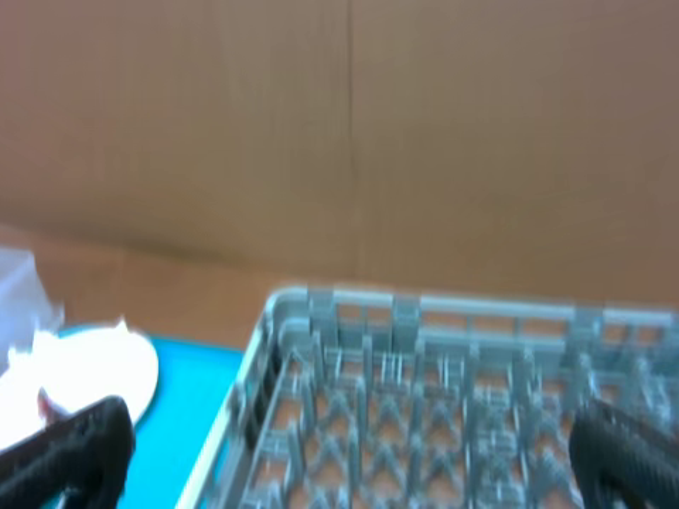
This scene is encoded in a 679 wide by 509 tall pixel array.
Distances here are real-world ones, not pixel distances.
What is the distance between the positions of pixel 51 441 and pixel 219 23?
54.2cm

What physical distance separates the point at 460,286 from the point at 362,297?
20.9 centimetres

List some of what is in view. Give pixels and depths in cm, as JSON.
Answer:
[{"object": "teal tray", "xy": [184, 423], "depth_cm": 50.0}, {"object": "rack", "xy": [468, 382], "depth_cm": 49.1}]

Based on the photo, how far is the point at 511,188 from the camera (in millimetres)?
543

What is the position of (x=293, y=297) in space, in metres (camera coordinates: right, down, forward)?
(-0.051, 0.048, 0.517)

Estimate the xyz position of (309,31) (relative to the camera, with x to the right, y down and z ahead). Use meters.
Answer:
(-0.033, -0.243, 0.499)

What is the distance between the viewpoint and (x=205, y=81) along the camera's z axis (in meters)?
0.569

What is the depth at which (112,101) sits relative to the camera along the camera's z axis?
62.8 cm

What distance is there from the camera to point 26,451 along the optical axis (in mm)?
69

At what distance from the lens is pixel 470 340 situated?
0.501 m

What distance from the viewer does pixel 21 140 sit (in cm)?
72.8

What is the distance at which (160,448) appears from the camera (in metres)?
0.476

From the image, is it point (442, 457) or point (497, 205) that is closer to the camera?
point (442, 457)

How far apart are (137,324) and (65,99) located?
0.334 meters

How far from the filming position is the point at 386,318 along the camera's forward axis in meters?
0.515

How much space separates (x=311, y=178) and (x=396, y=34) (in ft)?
0.693

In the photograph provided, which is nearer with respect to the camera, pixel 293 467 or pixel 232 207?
pixel 293 467

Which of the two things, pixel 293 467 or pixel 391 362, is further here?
pixel 391 362
